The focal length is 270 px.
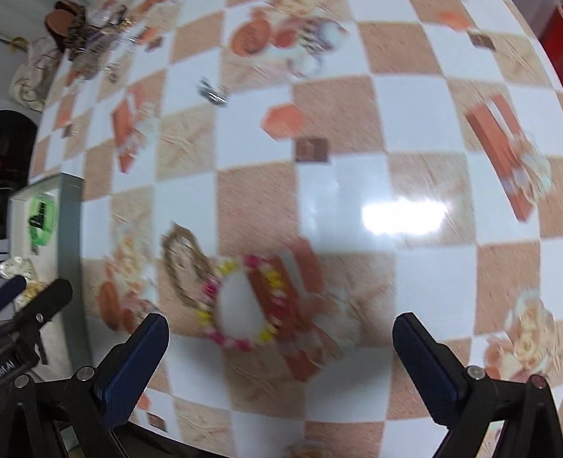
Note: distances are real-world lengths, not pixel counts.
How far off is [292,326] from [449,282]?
0.375 feet

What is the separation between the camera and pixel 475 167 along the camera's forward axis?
151 millimetres

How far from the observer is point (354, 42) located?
0.586 ft

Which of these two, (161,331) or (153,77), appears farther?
(153,77)

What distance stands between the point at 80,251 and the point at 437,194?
35.1 cm

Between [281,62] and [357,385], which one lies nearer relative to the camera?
[357,385]

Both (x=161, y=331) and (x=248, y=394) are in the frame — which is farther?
(x=248, y=394)

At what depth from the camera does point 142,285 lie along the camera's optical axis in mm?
215

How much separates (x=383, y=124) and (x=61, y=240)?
0.32 meters

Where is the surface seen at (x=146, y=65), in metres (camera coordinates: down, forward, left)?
(-0.190, 0.237, 0.154)

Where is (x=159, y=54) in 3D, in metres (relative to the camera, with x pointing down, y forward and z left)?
(-0.201, 0.234, 0.139)

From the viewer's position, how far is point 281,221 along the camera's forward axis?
0.19 metres

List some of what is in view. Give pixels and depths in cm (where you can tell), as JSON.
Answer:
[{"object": "bead bracelet", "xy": [238, 303]}, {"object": "tray", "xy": [67, 222], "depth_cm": 22.6}, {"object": "brown bracelet", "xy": [185, 265]}]

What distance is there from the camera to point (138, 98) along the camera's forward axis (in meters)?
0.23

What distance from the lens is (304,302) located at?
0.18 meters

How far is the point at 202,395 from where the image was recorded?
19.4cm

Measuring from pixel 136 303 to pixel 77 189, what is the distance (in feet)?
0.51

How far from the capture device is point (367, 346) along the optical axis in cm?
16.5
